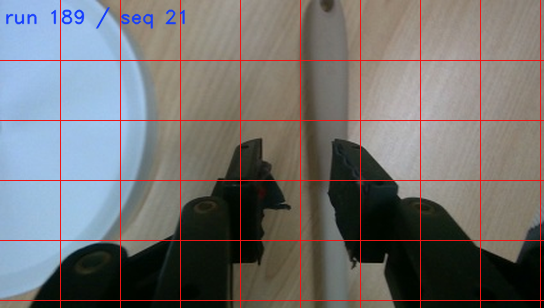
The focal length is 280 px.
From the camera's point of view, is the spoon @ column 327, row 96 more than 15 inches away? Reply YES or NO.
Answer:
NO.
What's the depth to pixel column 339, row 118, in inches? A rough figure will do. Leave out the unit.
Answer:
6
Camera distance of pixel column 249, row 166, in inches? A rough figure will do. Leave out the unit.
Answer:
3
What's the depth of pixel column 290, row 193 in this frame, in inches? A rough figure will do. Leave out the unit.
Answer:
7
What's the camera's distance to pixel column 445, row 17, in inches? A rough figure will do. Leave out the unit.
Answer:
7
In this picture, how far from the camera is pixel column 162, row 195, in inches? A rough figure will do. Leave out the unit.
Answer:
7
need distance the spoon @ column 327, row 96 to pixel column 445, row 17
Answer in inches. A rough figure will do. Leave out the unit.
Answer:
4
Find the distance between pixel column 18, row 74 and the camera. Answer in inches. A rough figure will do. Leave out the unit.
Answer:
7
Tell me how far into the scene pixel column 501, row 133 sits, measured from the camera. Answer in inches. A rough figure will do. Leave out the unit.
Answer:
6
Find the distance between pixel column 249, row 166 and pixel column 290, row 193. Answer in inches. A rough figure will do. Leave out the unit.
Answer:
4
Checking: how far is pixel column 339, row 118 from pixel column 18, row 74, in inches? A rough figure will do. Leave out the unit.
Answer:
8
